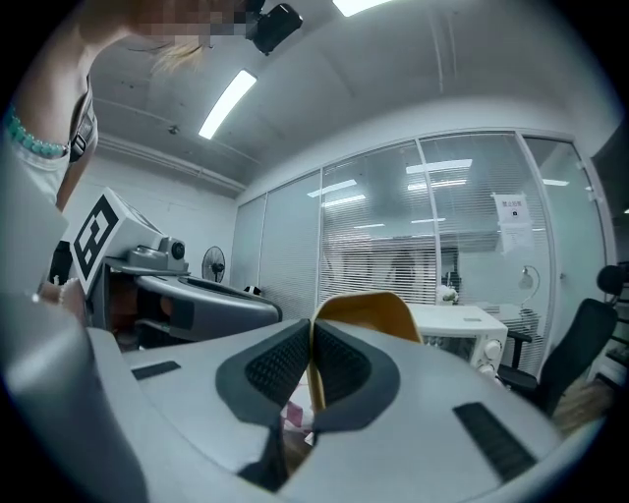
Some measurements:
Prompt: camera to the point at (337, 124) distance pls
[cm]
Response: approximately 163.5 cm

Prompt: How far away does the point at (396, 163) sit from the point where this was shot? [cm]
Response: approximately 116.0 cm

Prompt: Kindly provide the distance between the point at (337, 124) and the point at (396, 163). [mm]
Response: approximately 1099 mm

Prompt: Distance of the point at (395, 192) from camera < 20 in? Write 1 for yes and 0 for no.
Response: 0

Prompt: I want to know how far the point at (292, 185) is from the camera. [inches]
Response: approximately 77.8 in

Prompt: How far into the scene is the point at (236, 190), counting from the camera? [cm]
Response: approximately 285.6 cm

